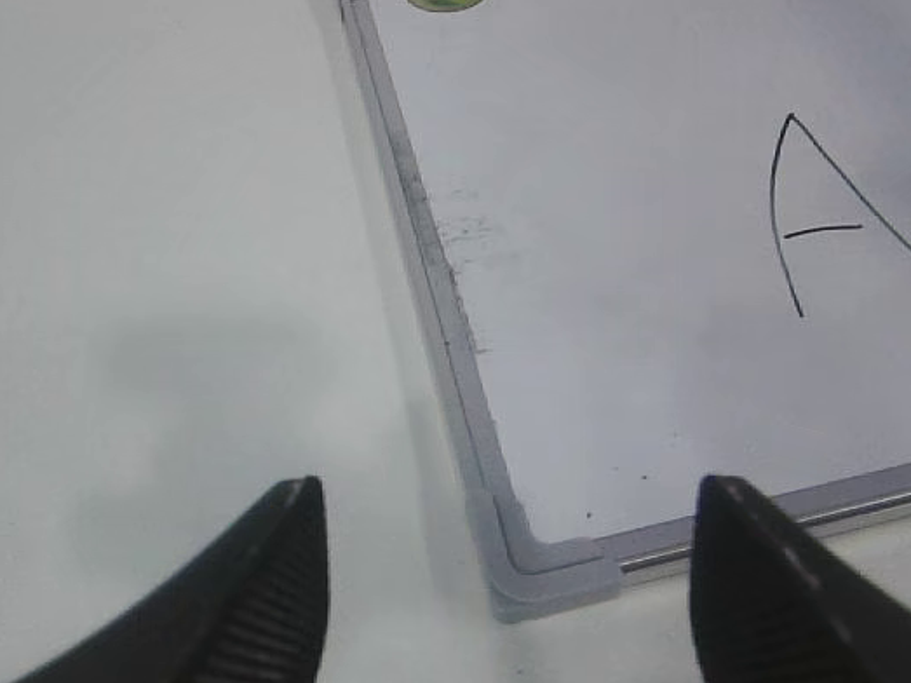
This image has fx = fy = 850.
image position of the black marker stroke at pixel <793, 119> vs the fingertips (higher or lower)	higher
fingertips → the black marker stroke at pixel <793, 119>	412 millimetres
